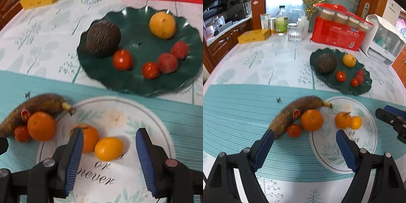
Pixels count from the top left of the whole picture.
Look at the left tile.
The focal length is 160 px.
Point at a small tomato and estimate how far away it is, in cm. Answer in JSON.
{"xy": [22, 133], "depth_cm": 22.5}
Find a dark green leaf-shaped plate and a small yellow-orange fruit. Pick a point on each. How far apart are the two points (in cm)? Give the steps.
Dark green leaf-shaped plate: pixel (135, 46), depth ~ 29.9 cm
Small yellow-orange fruit: pixel (108, 148), depth ~ 18.8 cm
Gap in the image plane ~ 16.4 cm
Depth gap = 29.9 - 18.8 = 11.1 cm
Straight-line distance = sqrt(gap in the image plane**2 + depth gap**2) = sqrt(16.4**2 + 11.1**2) = 19.8 cm
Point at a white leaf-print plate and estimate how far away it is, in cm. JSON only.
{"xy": [109, 198], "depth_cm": 17.5}
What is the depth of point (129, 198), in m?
0.172
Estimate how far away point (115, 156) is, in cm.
18.9
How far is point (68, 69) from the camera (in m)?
0.307
